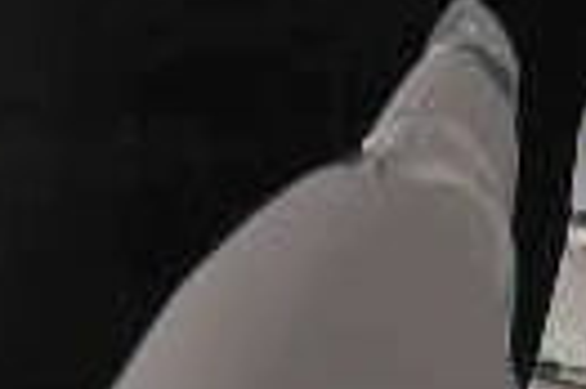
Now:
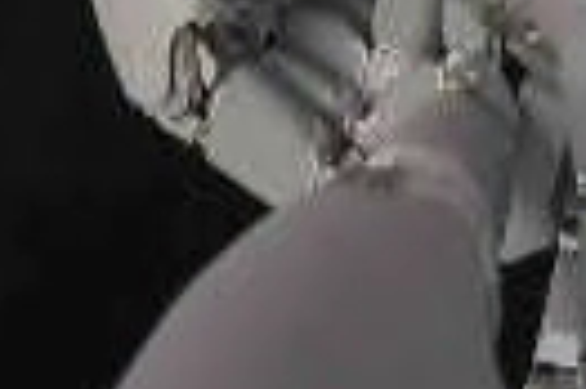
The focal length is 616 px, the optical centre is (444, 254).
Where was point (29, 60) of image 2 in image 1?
out of view
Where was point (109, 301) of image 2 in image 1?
[279, 120]
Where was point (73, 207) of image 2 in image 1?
[237, 46]
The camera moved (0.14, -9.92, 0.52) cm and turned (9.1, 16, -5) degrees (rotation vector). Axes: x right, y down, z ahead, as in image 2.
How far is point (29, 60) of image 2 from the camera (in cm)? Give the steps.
In image 1: out of view, so can't triangulate
Estimated depth ≈ 87.7 cm
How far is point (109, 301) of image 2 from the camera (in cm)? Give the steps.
In image 1: (279, 120)
Lens distortion: too large to triangulate
Estimated depth ≈ 72.0 cm
